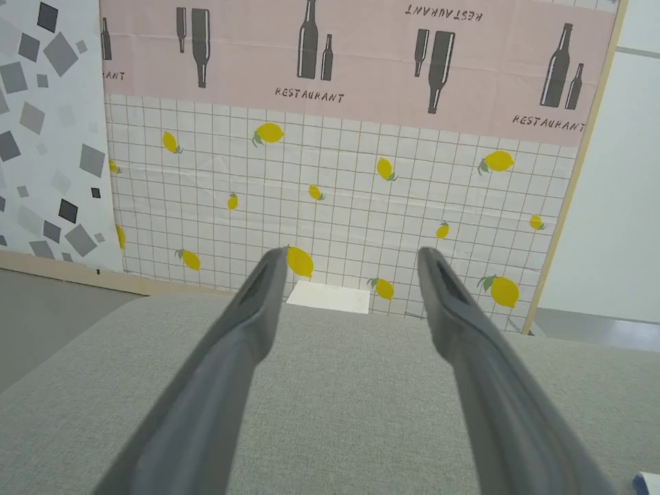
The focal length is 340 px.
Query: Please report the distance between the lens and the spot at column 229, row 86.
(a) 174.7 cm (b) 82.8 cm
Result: b
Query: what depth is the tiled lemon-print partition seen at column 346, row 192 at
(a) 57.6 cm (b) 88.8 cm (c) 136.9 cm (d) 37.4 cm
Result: b
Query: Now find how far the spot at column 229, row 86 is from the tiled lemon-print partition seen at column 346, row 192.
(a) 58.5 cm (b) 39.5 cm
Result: b
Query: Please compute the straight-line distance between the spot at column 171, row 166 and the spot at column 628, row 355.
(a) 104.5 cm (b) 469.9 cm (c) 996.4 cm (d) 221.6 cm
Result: a
